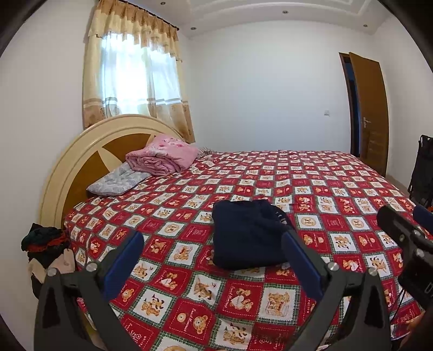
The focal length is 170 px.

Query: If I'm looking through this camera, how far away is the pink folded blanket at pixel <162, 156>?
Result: Approximately 46 inches.
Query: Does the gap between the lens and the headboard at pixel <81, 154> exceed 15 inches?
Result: yep
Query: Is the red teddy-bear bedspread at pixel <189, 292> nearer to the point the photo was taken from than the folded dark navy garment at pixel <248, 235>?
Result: yep
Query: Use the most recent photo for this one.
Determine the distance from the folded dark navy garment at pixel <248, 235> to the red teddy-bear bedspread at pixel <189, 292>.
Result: roughly 8 inches
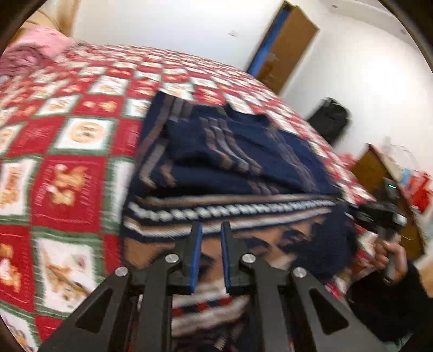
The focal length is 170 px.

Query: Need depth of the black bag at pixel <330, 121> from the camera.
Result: Roughly 65 inches.
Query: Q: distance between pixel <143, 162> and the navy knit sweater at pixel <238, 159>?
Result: They're about 4 inches apart.
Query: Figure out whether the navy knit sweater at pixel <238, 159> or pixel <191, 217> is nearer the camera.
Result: Pixel <191, 217> is the nearer one.
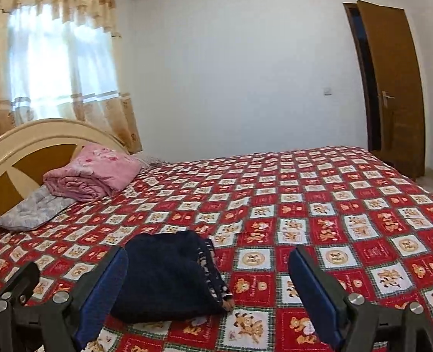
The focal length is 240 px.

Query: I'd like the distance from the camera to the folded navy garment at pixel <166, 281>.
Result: Approximately 16 inches.
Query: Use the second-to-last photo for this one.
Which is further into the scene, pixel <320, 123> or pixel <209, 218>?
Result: Farther: pixel <320, 123>
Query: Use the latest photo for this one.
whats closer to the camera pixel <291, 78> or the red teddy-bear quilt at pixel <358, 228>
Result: The red teddy-bear quilt at pixel <358, 228> is closest.
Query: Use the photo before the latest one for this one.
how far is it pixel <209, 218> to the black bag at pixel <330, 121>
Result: 91 inches or so.
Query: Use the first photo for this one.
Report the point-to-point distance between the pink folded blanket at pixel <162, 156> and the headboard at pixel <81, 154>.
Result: It comes to 24 inches.
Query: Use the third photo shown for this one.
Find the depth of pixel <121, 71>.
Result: Depth: 77 inches.
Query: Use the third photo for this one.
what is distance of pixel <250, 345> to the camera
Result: It's roughly 11 inches from the lens.
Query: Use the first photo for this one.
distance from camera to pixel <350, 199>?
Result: Pixel <350, 199> sits about 20 inches away.
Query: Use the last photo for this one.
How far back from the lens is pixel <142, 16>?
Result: About 88 inches from the camera.
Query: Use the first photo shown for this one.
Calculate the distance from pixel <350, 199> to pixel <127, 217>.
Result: roughly 38 inches
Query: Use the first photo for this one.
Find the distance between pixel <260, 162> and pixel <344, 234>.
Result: 35 inches or so.
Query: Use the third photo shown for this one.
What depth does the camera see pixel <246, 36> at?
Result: Estimated at 85 inches.
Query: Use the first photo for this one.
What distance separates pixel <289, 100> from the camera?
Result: Depth: 77 inches.
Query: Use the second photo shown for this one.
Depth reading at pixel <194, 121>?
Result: Estimated at 8 inches.
